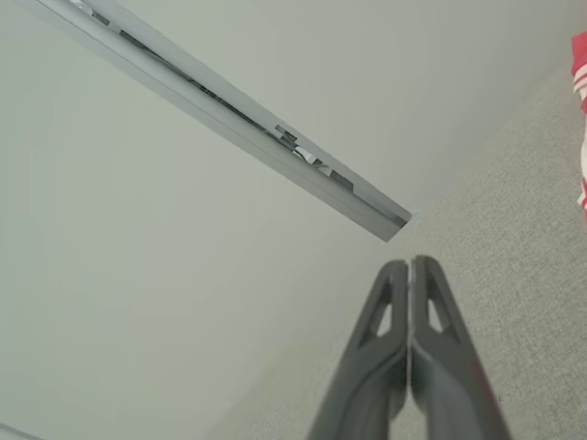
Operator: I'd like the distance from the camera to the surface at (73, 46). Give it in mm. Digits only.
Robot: 686
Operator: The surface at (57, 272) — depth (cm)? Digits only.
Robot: 89.4
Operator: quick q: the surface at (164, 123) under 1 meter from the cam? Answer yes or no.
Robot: Yes
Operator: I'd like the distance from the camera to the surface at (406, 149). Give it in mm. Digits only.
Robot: 674
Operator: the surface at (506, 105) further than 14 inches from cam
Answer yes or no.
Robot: Yes
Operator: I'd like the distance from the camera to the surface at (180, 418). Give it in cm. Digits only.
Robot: 106.0
